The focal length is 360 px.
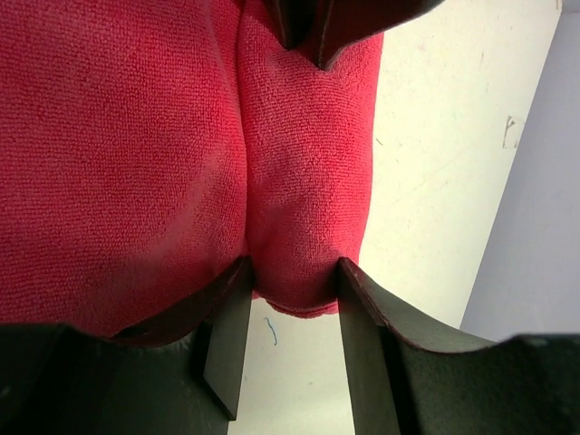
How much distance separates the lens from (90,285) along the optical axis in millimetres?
107

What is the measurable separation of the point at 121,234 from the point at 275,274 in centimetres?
5.9

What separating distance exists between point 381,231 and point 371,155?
0.458 feet

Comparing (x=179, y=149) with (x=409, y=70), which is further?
(x=409, y=70)

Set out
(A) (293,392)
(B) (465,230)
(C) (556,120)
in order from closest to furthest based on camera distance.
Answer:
1. (A) (293,392)
2. (B) (465,230)
3. (C) (556,120)

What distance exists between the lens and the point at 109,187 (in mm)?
105

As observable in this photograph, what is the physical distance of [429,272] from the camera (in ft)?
1.265

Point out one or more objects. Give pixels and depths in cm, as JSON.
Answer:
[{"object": "towel", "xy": [163, 136], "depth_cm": 11.0}]

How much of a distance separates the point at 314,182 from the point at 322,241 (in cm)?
2.3

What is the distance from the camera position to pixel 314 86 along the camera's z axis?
0.419 feet

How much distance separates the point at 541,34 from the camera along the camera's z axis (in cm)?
51.1

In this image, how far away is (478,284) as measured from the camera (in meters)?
0.588

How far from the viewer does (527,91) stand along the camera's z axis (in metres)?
0.527

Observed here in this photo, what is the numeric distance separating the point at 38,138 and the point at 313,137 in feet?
0.272

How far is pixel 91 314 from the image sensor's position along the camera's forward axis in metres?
0.110

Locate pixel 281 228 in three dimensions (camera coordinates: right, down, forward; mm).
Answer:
(-6, 2, 138)

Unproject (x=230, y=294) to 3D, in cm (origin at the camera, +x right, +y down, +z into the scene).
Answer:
(-1.9, 2.0, 10.1)

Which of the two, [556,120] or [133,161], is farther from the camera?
[556,120]
